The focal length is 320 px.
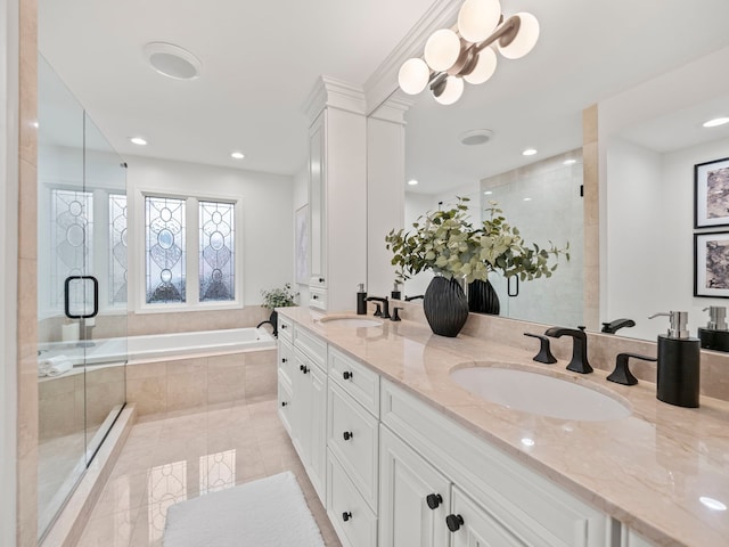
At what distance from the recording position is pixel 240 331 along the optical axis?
12.6ft

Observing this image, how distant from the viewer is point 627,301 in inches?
37.7

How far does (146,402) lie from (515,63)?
3.40 m

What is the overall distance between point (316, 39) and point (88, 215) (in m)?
2.01

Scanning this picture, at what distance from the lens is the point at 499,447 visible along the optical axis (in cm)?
59

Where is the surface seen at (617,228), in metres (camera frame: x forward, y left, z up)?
(0.97, -0.77, 0.14)

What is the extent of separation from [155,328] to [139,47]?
9.19ft

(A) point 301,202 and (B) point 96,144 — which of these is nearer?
(B) point 96,144

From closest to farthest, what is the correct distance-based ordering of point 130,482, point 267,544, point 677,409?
1. point 677,409
2. point 267,544
3. point 130,482

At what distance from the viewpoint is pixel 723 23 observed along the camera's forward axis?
0.76 metres

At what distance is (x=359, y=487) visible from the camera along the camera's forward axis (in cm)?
113

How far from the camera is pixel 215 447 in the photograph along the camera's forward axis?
219 centimetres

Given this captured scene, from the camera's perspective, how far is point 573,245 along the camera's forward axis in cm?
109

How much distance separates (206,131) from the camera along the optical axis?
9.43 feet

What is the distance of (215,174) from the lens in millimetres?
3842

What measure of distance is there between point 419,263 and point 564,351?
27.8 inches

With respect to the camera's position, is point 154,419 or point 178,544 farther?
point 154,419

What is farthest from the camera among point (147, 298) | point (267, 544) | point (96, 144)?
point (147, 298)

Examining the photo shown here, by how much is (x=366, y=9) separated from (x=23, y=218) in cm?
161

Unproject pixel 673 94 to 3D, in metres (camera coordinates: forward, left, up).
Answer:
(0.85, -0.82, 0.48)

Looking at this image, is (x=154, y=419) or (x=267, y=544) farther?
(x=154, y=419)

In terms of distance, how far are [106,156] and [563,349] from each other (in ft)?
11.2

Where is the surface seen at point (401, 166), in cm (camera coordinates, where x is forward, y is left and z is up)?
(201, -23, 67)
